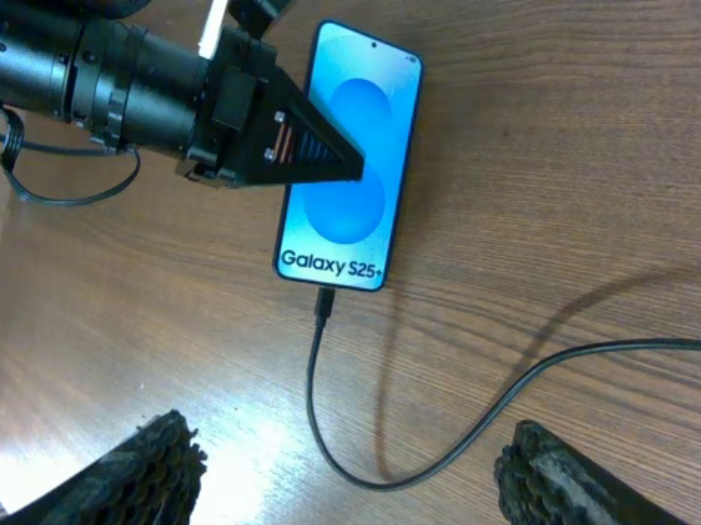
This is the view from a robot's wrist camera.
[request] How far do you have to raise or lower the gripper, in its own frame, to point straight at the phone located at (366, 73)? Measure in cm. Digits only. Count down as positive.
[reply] -5.6
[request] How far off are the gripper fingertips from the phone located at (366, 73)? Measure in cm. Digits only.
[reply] 25.2
